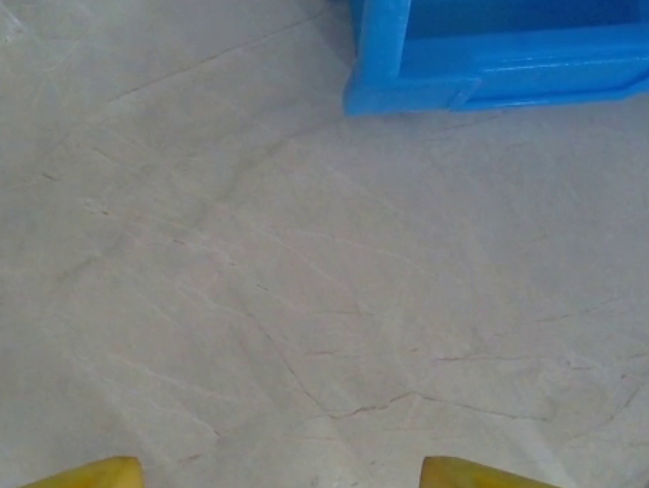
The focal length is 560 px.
**Question:** From the camera's viewpoint, is the spot at <77, 436> closer in than the spot at <580, 251>?
**Answer:** yes

**Question:** Report the depth value at the spot at <288, 284>. A rough figure will do.
**Answer:** 23 centimetres

**Question:** Depth to the spot at <439, 244>, please. A rough figure will do.
**Answer:** 24 centimetres

**Question:** How far into the scene is the spot at <619, 206>, counting from the camera? A rough figure will do.
**Answer:** 25 centimetres

